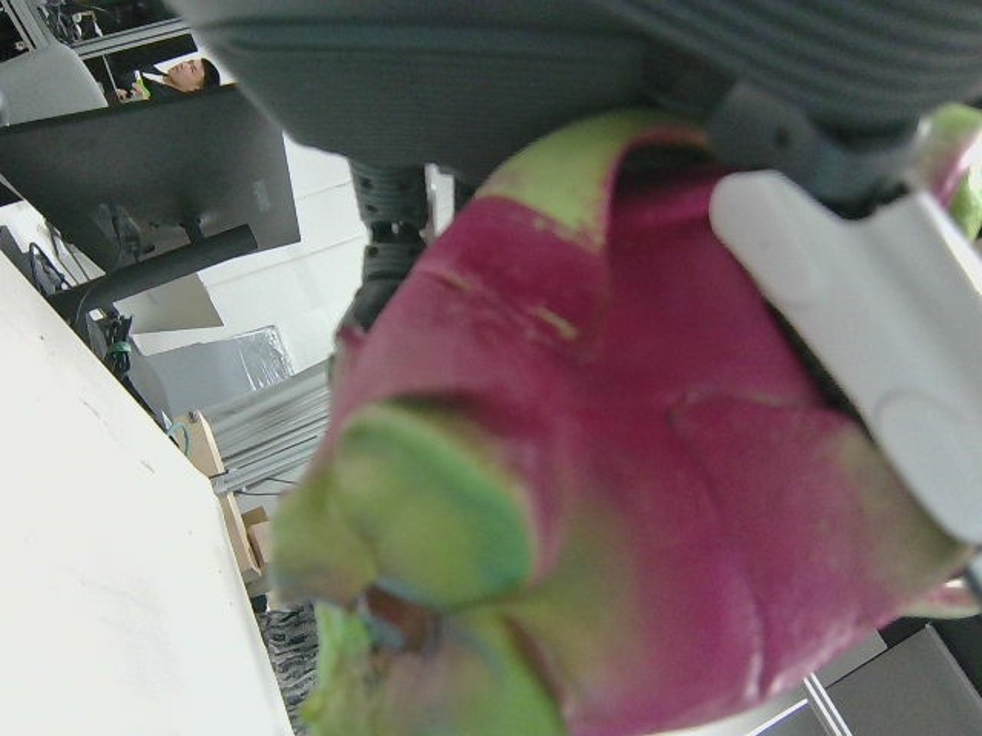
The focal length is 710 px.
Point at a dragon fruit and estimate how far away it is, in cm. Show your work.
Location: (588, 512)
Endpoints: (322, 635), (785, 336)
Apparent span = √((785 - 322)² + (635 - 336)²) = 551 px
Real span ≈ 7.0 cm
Distance from the camera = focal length × real span / apparent span = 710 × 7.0 / 551 = 9.0 cm
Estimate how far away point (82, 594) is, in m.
0.567
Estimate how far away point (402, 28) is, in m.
0.079
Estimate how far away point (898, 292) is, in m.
0.074
